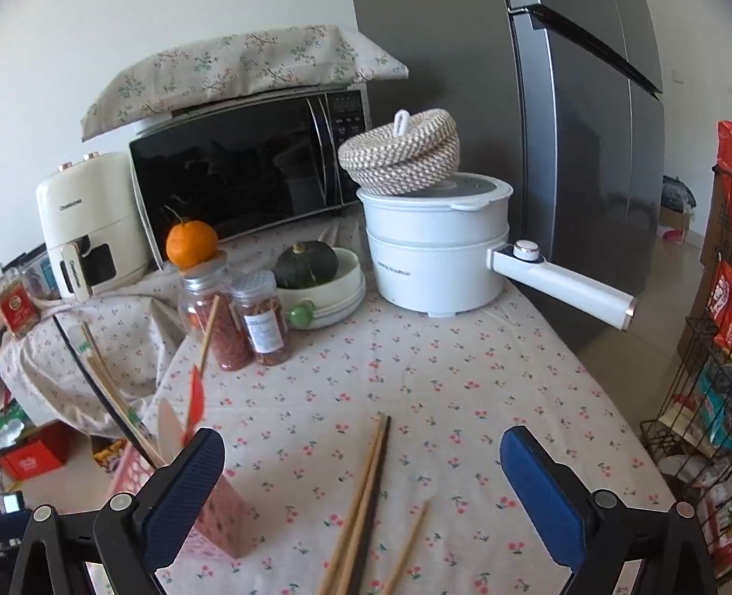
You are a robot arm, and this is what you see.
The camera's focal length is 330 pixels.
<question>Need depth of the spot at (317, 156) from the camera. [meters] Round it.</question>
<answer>0.60 meters</answer>
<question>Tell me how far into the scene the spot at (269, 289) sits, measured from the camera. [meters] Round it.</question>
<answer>0.40 meters</answer>
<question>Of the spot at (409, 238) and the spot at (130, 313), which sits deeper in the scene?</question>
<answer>the spot at (130, 313)</answer>
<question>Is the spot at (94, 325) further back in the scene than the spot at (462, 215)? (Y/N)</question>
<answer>Y</answer>
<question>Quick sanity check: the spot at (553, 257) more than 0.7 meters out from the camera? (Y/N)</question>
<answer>N</answer>
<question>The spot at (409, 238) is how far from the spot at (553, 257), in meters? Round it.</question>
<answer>0.30 meters</answer>
